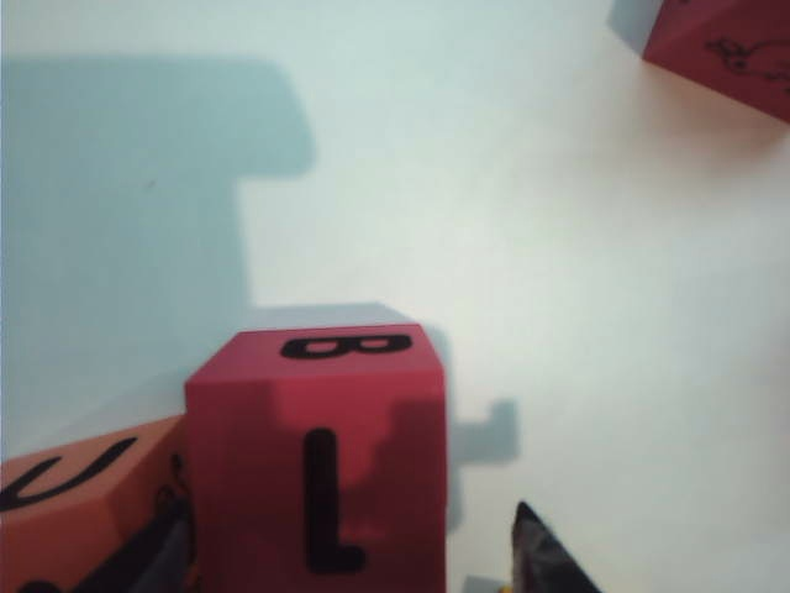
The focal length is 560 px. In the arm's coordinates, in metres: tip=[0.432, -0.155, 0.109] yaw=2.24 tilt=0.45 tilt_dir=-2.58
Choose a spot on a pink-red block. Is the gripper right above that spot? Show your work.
Pink-red block: pixel (319, 462)
Where the gripper would land: (354, 485)
Error right in the image ≈ -0.007 m
Error up in the image ≈ 0.006 m
Image right, in the arm's axes = (cos(yaw), sin(yaw)) = (cos(2.24), sin(2.24)) = (-0.620, 0.784)
Image up, in the arm's axes = (-sin(yaw), cos(yaw)) = (-0.784, -0.620)
Move = error right × image right + error up × image up = -0.007 × (-0.620, 0.784) + 0.006 × (-0.784, -0.620) = (0.000, -0.009) m
Goal = tip + move = (0.432, -0.155) + (0.000, -0.009) = (0.432, -0.164) m
Distance to move = √(0.000² + (-0.009)²) = 0.009 m
Lined up (within 0.02 m)? 0.009 < 0.02, so yes
